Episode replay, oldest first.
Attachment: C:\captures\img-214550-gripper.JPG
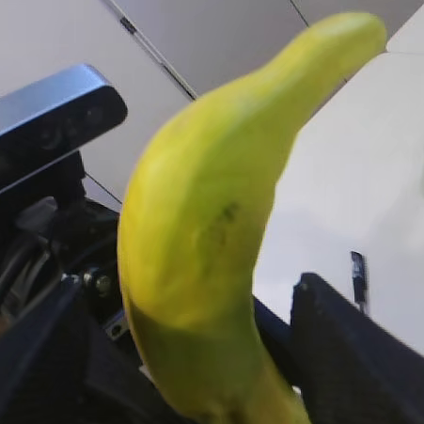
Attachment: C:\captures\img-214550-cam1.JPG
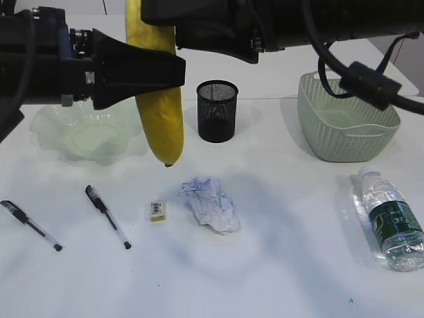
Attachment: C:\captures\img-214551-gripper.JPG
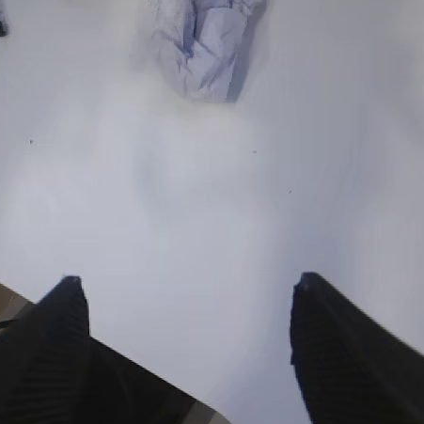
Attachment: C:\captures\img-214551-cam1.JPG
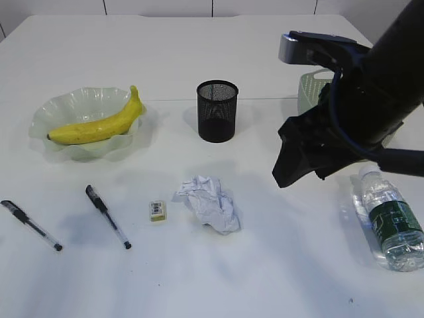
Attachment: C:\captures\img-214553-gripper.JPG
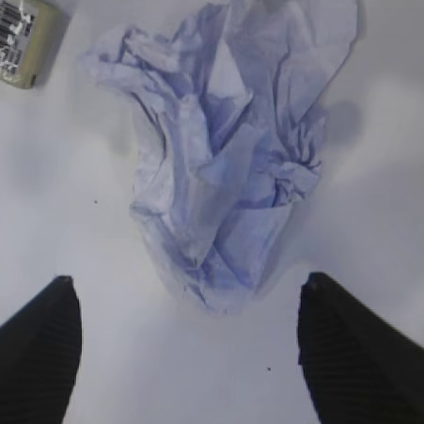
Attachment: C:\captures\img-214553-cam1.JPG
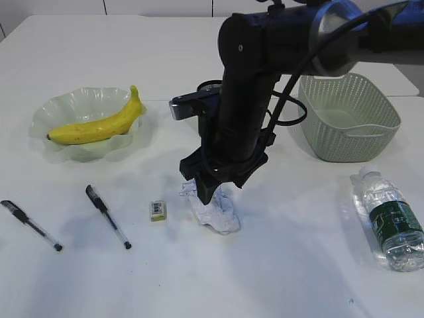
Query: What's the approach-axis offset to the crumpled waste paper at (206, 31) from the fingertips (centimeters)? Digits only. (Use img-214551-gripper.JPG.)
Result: 17.4
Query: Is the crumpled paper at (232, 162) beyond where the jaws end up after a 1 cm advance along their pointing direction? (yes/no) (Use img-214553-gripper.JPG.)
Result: yes
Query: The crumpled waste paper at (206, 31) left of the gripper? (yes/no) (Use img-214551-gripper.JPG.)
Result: no
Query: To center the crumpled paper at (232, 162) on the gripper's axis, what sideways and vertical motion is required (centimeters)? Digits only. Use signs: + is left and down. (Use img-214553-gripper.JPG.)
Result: (-1.4, -2.6)
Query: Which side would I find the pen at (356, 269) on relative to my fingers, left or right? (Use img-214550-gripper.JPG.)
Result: right
